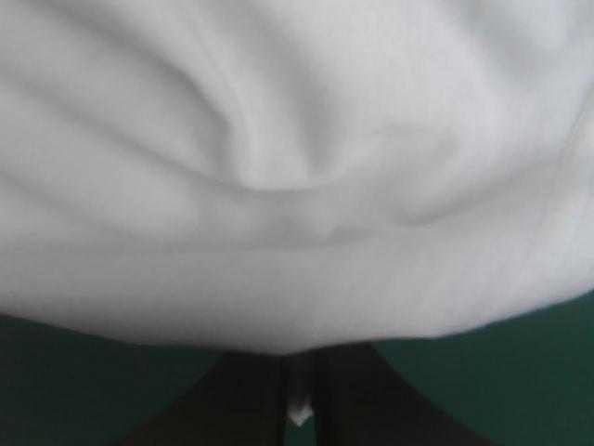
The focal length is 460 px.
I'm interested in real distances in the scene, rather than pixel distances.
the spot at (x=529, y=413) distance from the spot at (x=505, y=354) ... 2.9cm
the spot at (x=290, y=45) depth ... 8.9cm
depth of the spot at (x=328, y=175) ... 10.3cm
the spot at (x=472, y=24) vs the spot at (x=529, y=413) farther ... The spot at (x=529, y=413)
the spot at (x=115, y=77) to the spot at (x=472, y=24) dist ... 7.1cm
